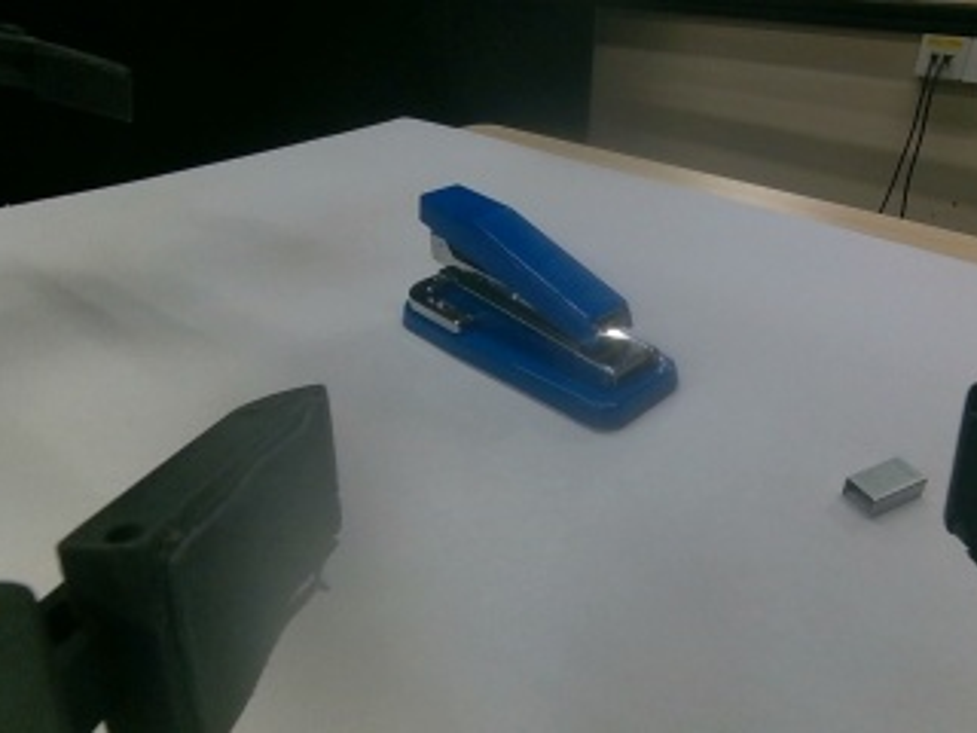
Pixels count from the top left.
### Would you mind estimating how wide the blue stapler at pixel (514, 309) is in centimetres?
5.6

